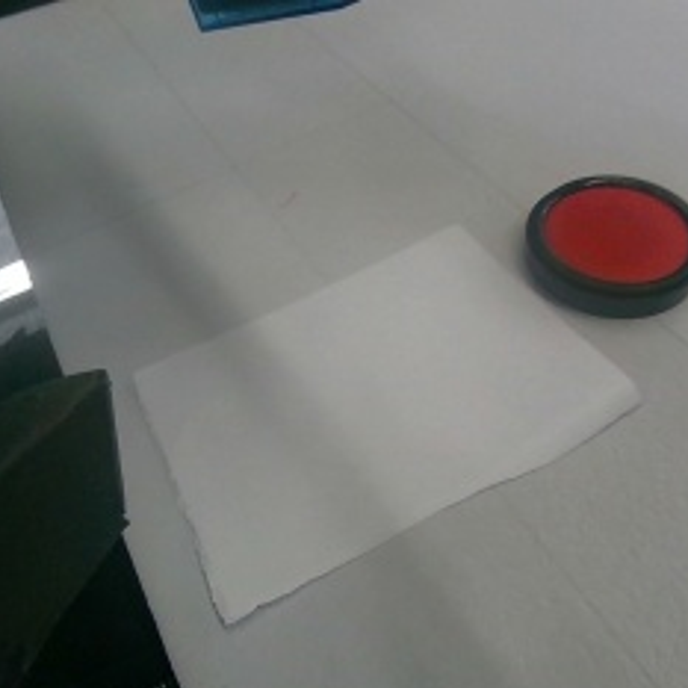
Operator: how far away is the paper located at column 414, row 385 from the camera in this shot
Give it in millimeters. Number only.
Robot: 230
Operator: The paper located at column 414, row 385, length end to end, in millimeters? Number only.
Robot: 149
